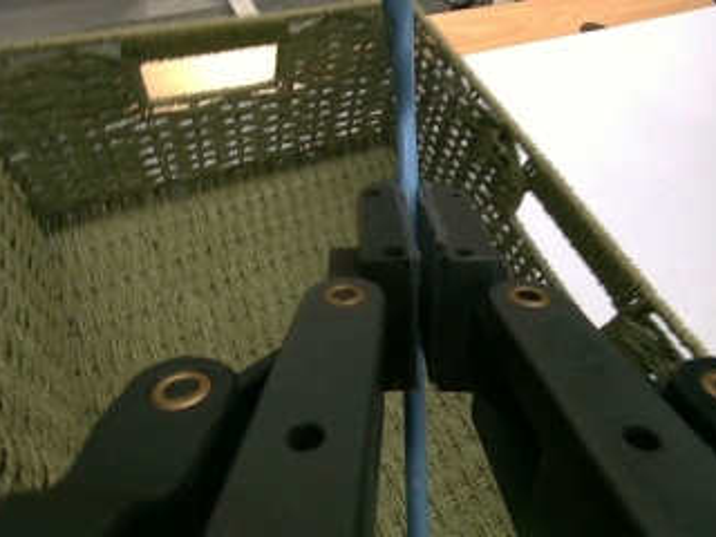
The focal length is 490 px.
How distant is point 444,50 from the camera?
0.943ft

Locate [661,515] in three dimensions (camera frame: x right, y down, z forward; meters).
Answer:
(0.028, 0.023, 0.044)

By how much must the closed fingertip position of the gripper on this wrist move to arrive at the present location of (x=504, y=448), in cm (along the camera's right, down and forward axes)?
(1.4, 3.4, -3.0)

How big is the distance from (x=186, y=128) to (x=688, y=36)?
1.962 feet

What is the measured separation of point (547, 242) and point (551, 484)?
1.082ft

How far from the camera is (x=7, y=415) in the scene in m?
0.19

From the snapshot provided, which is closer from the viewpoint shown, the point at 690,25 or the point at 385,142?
the point at 385,142

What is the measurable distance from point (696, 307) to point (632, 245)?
0.214ft

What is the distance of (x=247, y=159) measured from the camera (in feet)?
1.17

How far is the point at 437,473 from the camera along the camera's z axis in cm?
26.1

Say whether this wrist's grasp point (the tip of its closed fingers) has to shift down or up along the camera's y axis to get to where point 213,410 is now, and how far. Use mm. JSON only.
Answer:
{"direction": "down", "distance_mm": 22}

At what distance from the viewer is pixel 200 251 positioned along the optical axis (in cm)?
31.6

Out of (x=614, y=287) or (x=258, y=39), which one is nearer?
(x=614, y=287)

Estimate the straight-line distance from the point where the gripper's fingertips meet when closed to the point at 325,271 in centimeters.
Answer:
21.6

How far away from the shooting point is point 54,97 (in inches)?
10.62

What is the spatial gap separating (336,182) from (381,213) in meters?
0.27

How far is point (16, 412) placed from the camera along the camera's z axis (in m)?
0.20

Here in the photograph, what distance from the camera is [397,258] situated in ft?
0.29

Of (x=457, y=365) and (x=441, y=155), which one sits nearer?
(x=457, y=365)

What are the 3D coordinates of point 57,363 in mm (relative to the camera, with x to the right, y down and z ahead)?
(-149, 47, 247)

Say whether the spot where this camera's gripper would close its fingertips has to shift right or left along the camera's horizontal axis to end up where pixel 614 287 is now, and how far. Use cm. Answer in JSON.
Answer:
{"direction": "right", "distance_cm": 10.9}

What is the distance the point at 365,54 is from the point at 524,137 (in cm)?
14.1

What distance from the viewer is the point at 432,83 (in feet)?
1.02

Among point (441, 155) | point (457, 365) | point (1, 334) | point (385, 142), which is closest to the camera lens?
point (457, 365)

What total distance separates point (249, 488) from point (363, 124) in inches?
14.07

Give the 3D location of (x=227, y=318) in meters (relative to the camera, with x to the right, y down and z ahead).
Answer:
(-0.078, 0.030, 0.294)

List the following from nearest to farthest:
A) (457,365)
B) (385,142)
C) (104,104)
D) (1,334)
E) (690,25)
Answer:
(457,365) → (1,334) → (104,104) → (385,142) → (690,25)
